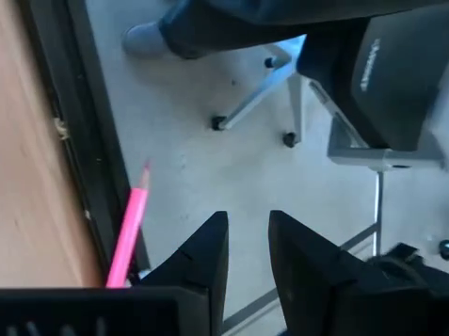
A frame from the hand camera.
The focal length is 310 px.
(1) Does reaching the bright pink thin pencil mean moving the hand left or right?
Solution: left
(2) From the tips of the fingers, how far forward along the approach axis is the bright pink thin pencil? [centimetres] Digits only.
Solution: 3.7
